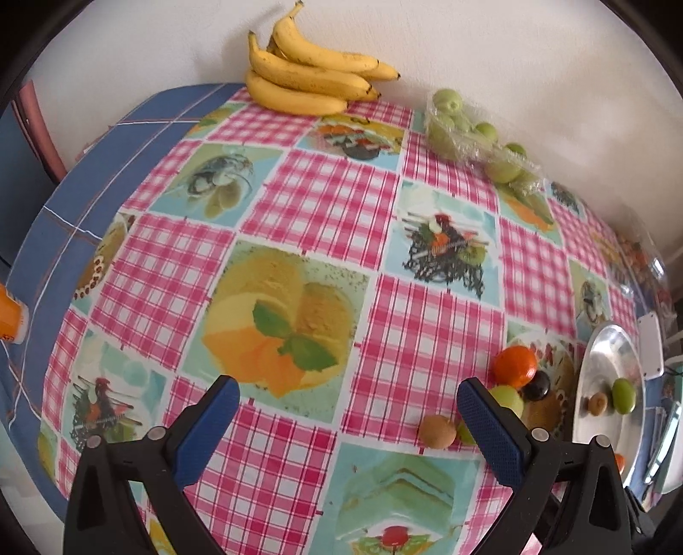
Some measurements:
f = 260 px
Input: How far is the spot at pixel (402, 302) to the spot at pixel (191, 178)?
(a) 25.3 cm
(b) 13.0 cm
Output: (a)
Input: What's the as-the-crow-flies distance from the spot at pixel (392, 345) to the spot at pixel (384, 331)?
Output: 1.2 cm
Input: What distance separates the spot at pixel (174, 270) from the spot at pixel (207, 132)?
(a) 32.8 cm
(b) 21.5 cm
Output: (b)
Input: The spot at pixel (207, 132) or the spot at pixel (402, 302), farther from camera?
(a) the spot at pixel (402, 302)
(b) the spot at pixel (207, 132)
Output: (b)
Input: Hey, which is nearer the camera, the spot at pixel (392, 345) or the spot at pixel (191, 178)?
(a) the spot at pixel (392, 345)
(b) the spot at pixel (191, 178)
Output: (a)
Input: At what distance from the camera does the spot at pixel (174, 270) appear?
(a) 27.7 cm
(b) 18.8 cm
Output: (b)
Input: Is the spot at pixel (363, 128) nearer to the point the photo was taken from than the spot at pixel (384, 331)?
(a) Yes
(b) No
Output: (b)
